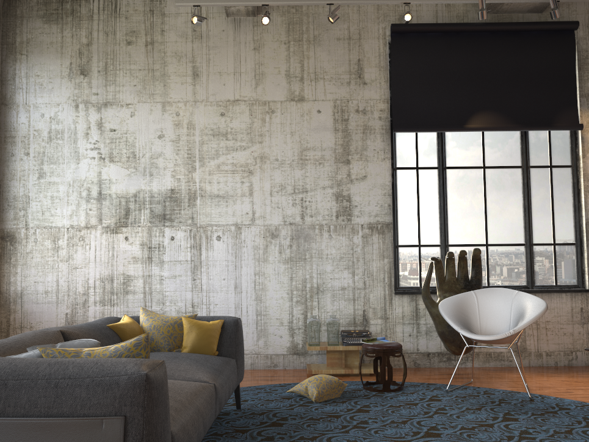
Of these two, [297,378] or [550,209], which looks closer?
[297,378]

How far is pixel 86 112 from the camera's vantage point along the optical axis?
23.7 feet

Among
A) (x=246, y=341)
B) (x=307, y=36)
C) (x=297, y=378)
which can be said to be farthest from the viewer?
(x=307, y=36)

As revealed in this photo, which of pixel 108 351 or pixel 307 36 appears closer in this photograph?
pixel 108 351

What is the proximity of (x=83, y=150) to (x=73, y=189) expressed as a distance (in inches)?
21.0

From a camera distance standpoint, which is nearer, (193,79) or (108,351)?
(108,351)

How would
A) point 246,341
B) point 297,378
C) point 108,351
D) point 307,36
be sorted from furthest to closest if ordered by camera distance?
point 307,36 > point 246,341 > point 297,378 > point 108,351

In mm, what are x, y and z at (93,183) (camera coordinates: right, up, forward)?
(-2639, 492, 7108)

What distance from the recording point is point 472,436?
386cm

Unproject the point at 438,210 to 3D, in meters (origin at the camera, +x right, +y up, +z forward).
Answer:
(1.91, 0.14, 7.21)

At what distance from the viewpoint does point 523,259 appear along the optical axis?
7.14m

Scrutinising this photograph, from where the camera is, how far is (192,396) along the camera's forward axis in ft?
9.68

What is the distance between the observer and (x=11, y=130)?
718 cm

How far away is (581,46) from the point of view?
7.35 meters

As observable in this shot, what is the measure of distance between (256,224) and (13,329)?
3410mm

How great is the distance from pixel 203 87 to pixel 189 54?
49 cm

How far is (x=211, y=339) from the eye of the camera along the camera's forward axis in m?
4.32

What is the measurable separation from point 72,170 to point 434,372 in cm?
529

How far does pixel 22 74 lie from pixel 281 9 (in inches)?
140

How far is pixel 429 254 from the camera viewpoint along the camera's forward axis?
7144 mm

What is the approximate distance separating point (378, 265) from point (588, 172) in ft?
9.92

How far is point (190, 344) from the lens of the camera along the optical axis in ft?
14.0

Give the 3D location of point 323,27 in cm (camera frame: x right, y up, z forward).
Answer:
(39, 259, 736)
